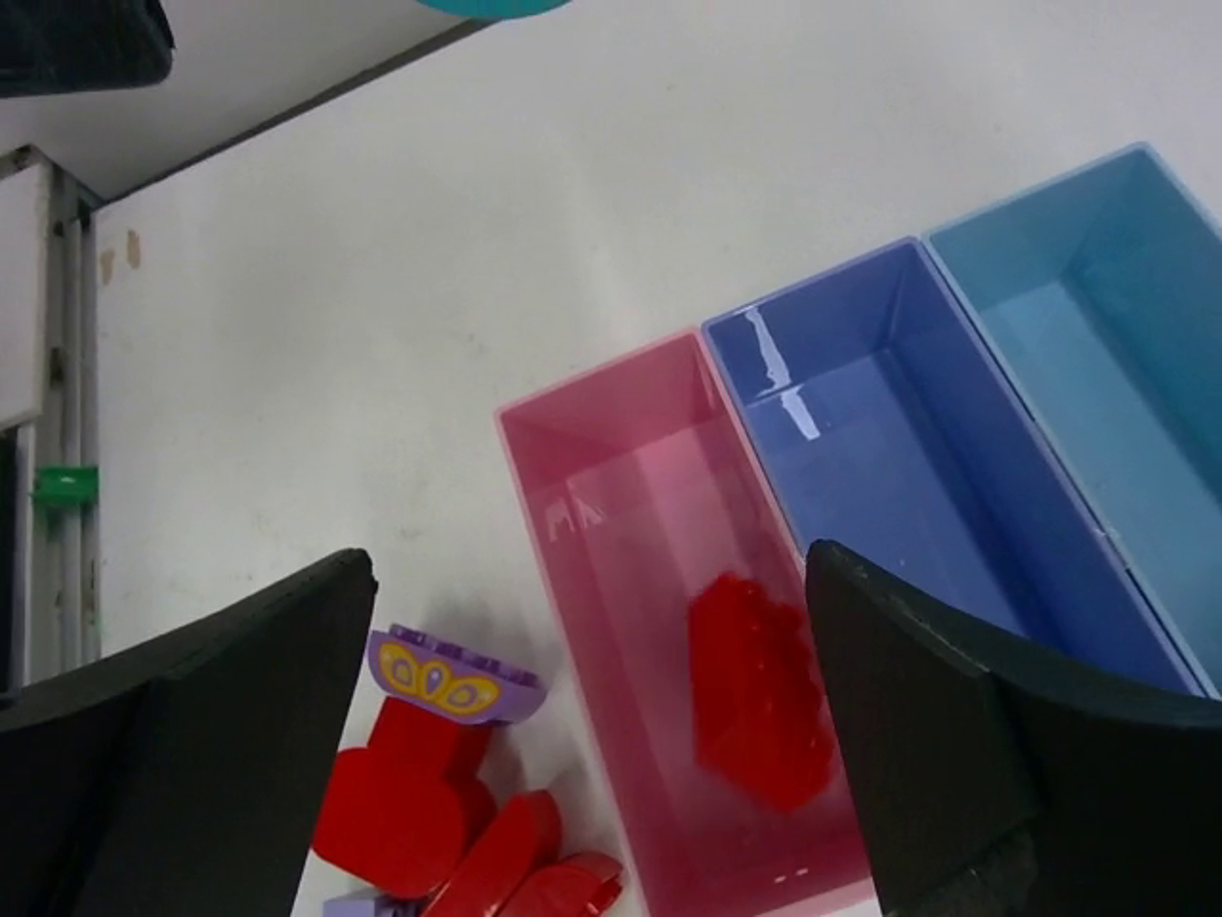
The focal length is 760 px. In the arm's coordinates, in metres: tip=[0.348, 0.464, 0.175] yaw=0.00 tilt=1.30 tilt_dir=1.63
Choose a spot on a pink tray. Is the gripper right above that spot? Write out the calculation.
Pink tray: pixel (642, 488)
Going straight down, the gripper lands at: (682, 670)
Offset right in the image: about -0.012 m
Offset up in the image: about 0.071 m
Image right, in the arm's axes = (cos(yaw), sin(yaw)) = (cos(0.00), sin(0.00)) = (1.000, 0.000)
Image up, in the arm's axes = (-sin(yaw), cos(yaw)) = (0.000, 1.000)
Move = offset right * image right + offset up * image up = -0.012 * (1.000, 0.000) + 0.071 * (0.000, 1.000) = (-0.012, 0.071) m
Goal = tip + move = (0.348, 0.464) + (-0.012, 0.071) = (0.336, 0.535) m
Length of the move = sqrt((-0.012)^2 + 0.071^2) = 0.072 m
Lined up (within 0.02 m)? 0.072 >= 0.02, so no
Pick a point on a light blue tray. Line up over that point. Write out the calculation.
Light blue tray: pixel (1089, 277)
Going straight down, the gripper lands at: (682, 670)
Offset right in the image: about 0.160 m
Offset up in the image: about 0.131 m
Image right, in the arm's axes = (cos(yaw), sin(yaw)) = (cos(0.00), sin(0.00)) = (1.000, 0.000)
Image up, in the arm's axes = (-sin(yaw), cos(yaw)) = (0.000, 1.000)
Move = offset right * image right + offset up * image up = 0.160 * (1.000, 0.000) + 0.131 * (0.000, 1.000) = (0.160, 0.131) m
Goal = tip + move = (0.348, 0.464) + (0.160, 0.131) = (0.508, 0.595) m
Length of the move = sqrt(0.160^2 + 0.131^2) = 0.207 m
Lined up to begin with (within 0.02 m)? 0.207 >= 0.02, so no
